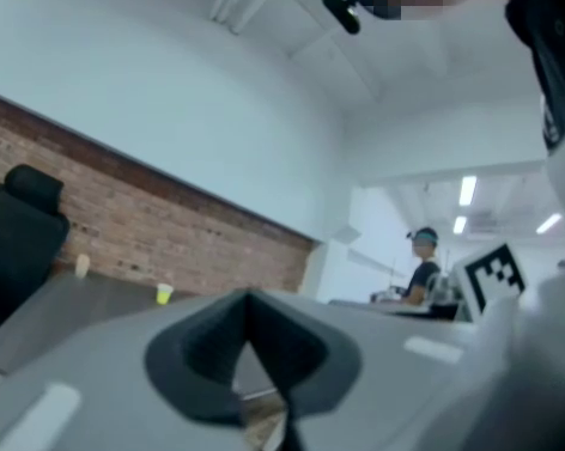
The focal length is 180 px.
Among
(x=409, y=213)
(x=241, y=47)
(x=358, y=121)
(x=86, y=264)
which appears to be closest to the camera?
(x=86, y=264)

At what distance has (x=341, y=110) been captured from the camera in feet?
6.75

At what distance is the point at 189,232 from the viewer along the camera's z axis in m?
1.00

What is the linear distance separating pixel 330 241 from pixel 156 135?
5.430 ft

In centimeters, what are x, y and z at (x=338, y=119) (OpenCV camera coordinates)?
(71.9, -125.4, 197.0)

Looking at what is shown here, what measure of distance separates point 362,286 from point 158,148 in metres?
3.25

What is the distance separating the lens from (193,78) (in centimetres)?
77.8

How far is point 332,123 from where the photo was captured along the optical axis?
186.0cm

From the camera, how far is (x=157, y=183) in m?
0.83

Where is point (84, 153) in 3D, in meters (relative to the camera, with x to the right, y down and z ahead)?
(-0.984, -0.336, 0.528)

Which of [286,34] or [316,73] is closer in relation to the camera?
[286,34]

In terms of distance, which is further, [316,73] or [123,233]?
[316,73]

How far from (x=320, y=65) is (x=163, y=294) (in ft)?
7.57

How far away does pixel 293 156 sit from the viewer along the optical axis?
55.87 inches

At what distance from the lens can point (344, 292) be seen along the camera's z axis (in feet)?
8.22

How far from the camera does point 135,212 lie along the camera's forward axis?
0.77 metres

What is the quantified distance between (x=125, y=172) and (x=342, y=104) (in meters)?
2.39

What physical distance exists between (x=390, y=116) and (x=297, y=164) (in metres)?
1.30

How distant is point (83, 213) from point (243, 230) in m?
1.00

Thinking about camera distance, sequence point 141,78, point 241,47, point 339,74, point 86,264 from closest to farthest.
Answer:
point 86,264, point 141,78, point 241,47, point 339,74

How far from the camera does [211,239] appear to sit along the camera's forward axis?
1.10 metres

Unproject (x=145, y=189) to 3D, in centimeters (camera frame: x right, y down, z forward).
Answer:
(-73.8, -18.0, 79.1)

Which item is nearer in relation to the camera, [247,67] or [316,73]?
[247,67]
